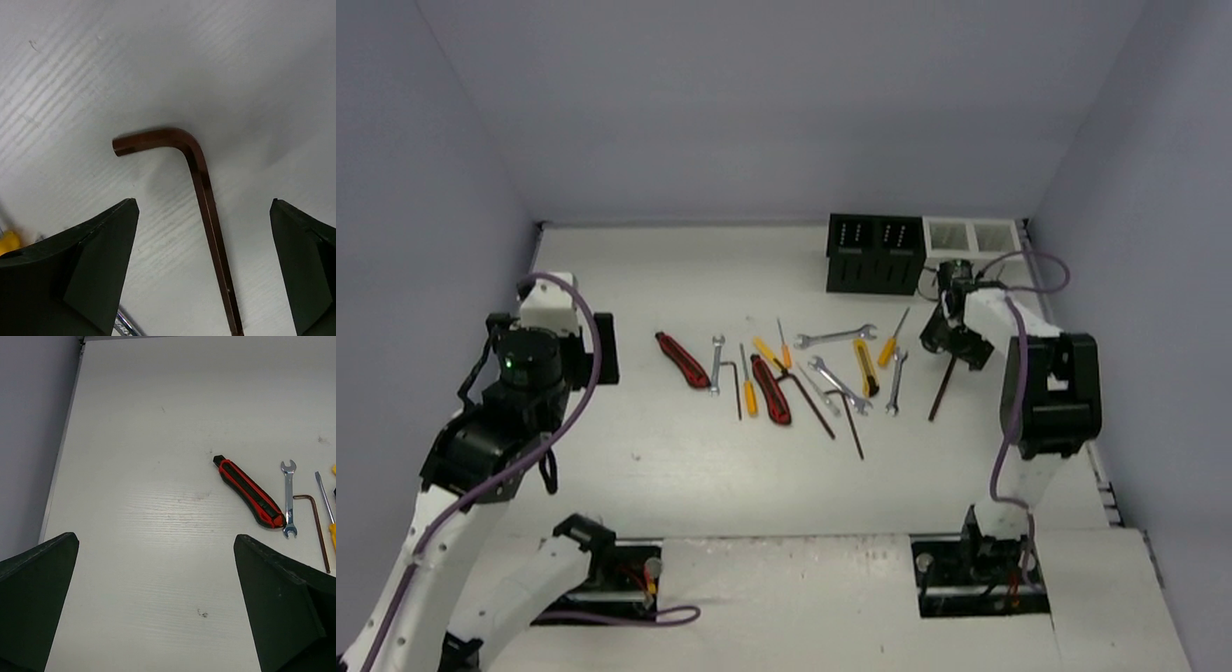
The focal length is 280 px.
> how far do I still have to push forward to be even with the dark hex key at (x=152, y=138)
30mm
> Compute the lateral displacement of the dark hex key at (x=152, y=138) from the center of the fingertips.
Left 28mm
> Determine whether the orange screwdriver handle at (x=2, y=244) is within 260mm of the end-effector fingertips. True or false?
True
